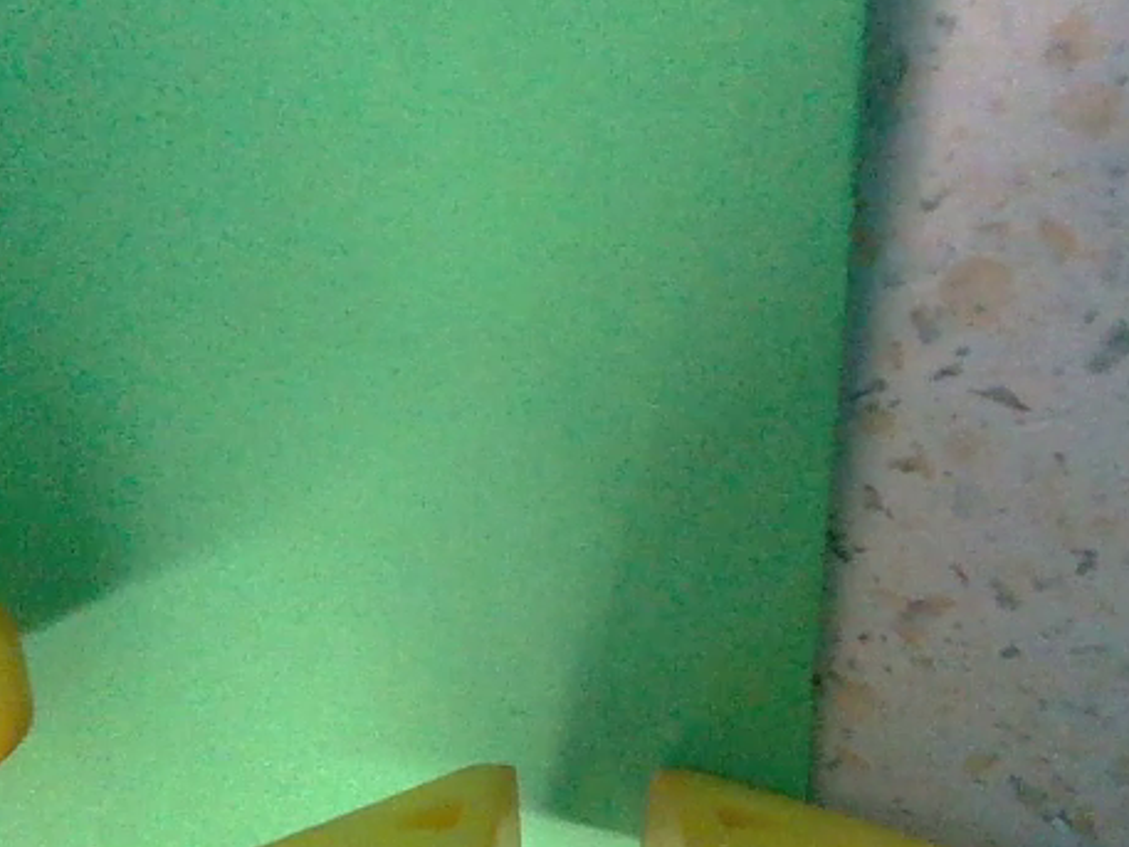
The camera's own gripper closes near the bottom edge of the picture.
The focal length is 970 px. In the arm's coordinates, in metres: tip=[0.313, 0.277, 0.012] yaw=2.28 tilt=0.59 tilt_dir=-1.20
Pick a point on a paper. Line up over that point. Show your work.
Paper: pixel (401, 272)
Spot straight below the gripper: (588, 813)
Gap right in the image ≈ -0.017 m
Gap up in the image ≈ 0.050 m
Image right, in the arm's axes = (cos(yaw), sin(yaw)) = (cos(2.28), sin(2.28)) = (-0.651, 0.759)
Image up, in the arm's axes = (-sin(yaw), cos(yaw)) = (-0.759, -0.651)
Move = gap right × image right + gap up × image up = -0.017 × (-0.651, 0.759) + 0.050 × (-0.759, -0.651) = (-0.027, -0.045) m
Target = tip + move = (0.313, 0.277) + (-0.027, -0.045) = (0.286, 0.232) m
Distance to move = √((-0.027)² + (-0.045)²) = 0.052 m
Lined up before the move (within 0.02 m)? 0.052 ≥ 0.02, so no
